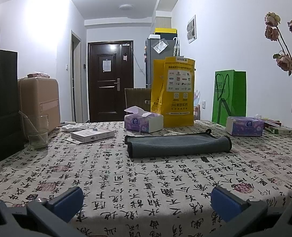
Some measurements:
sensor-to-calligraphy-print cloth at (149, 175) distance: 40cm.
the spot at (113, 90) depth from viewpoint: 504cm.
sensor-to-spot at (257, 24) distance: 113cm.
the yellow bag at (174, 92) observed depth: 84cm.
